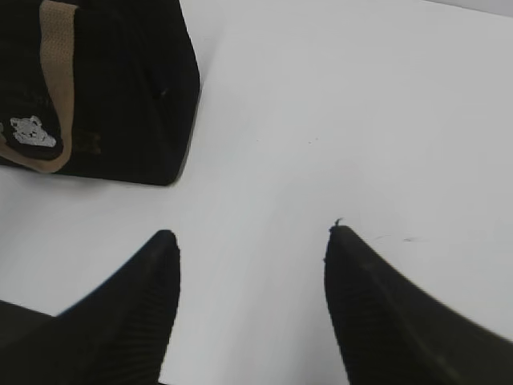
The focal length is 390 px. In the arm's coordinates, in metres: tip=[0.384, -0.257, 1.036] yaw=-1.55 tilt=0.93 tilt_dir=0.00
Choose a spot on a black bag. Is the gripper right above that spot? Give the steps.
Black bag: pixel (120, 88)
Where the gripper would land: (242, 352)
Error right in the picture ≈ -0.106 m
Error up in the picture ≈ 0.199 m
Picture right, in the arm's axes = (cos(yaw), sin(yaw)) = (cos(-1.55), sin(-1.55)) = (0.021, -1.000)
Picture up, in the arm's axes = (-sin(yaw), cos(yaw)) = (1.000, 0.021)
Move = error right * picture right + error up * picture up = -0.106 * (0.021, -1.000) + 0.199 * (1.000, 0.021) = (0.197, 0.110) m
Target = tip + move = (0.384, -0.257) + (0.197, 0.110) = (0.581, -0.147) m
Length of the move = sqrt(0.197^2 + 0.110^2) = 0.226 m
Lined up (within 0.02 m)? 0.226 >= 0.02, so no
